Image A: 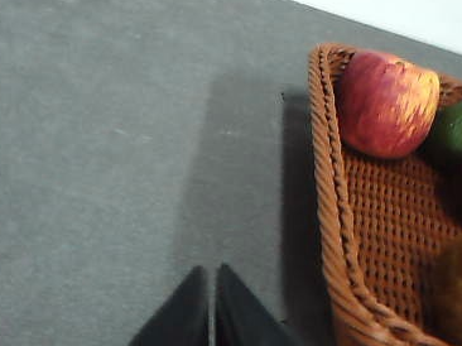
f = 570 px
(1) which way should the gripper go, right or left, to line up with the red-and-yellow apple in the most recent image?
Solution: Right.
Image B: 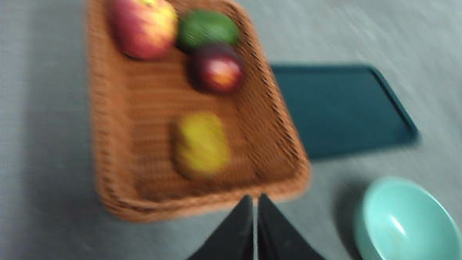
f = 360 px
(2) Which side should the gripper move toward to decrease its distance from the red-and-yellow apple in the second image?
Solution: Left.
